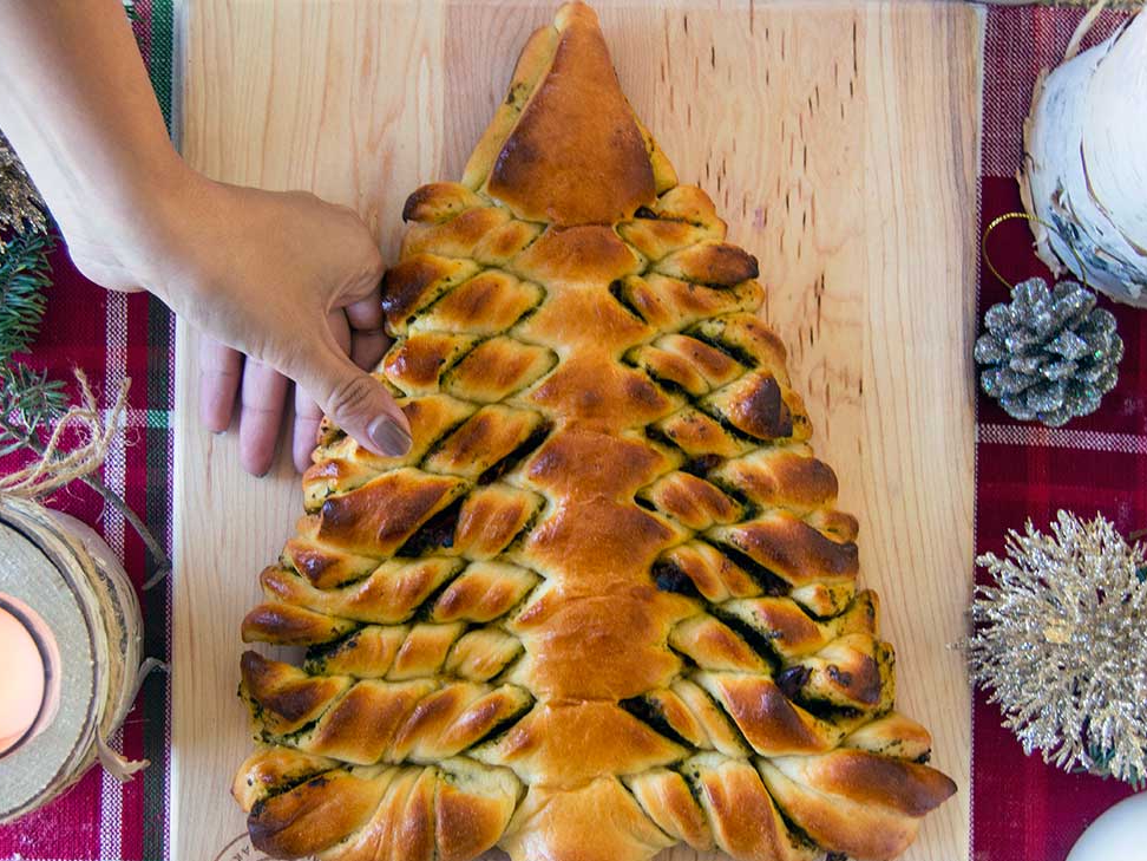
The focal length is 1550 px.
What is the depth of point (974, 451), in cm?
64.9
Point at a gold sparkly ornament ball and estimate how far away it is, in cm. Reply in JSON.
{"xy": [1095, 647], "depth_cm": 59.5}
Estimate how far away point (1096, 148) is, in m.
0.603
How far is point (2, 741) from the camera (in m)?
0.572
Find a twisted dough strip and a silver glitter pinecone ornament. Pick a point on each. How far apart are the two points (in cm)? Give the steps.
Twisted dough strip: at (375, 811), depth ≈ 58.4 cm
Silver glitter pinecone ornament: at (1048, 352), depth ≈ 62.4 cm
Difference in the image plane ≈ 31.8 cm
Depth difference = 62.4 − 58.4 = 4.0 cm
Total distance = √(difference in the image plane² + depth difference²) = √(31.8² + 4.0²) = 32.1 cm
